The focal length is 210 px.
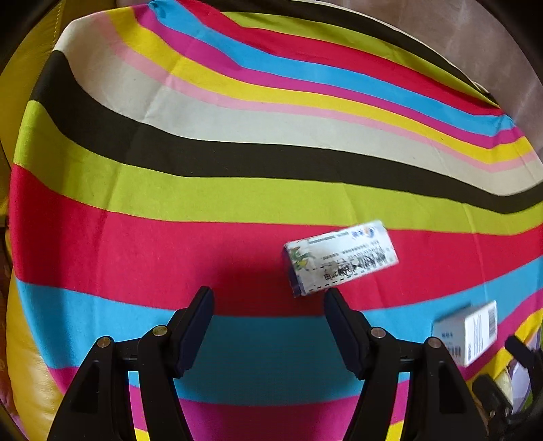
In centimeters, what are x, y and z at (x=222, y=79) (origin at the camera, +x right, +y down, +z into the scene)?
(-6.3, -21.7, 22.9)

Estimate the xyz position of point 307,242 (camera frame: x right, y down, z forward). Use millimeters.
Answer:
(26, 5, 132)

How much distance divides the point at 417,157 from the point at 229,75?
0.29 m

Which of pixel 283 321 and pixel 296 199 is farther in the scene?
pixel 296 199

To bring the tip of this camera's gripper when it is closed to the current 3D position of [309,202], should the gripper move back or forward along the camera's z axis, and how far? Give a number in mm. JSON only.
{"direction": "forward", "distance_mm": 41}

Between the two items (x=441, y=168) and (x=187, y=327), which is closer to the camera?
(x=187, y=327)

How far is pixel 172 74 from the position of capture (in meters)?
0.18

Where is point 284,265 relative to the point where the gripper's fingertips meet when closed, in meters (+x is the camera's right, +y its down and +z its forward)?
(0.012, -0.013, 0.014)

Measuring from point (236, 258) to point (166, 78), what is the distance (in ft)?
0.74

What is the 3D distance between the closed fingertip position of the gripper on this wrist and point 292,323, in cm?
3.1

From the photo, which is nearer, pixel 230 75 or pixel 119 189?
pixel 119 189

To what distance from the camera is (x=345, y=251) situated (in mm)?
131

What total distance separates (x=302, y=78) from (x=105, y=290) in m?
0.38

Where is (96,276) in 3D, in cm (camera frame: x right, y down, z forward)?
(-14.3, 3.5, 12.9)

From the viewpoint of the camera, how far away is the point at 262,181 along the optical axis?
0.18 meters

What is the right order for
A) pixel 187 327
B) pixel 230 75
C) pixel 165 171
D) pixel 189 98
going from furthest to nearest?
pixel 230 75 > pixel 189 98 > pixel 165 171 > pixel 187 327

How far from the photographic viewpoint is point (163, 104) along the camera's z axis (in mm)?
178

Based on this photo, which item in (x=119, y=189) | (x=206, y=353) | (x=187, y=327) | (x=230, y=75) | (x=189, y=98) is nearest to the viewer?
(x=187, y=327)

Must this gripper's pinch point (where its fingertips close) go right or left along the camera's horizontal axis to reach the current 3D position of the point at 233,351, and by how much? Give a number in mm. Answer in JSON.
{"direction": "left", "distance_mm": 22}

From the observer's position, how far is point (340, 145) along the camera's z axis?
0.20 m

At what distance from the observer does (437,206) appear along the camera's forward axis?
184 mm

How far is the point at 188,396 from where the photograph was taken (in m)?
0.11

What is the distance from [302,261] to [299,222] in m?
0.04

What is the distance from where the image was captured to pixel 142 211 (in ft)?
0.51

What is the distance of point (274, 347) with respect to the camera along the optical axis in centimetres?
12.7

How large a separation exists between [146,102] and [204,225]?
158 millimetres

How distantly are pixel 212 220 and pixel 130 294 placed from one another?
90mm
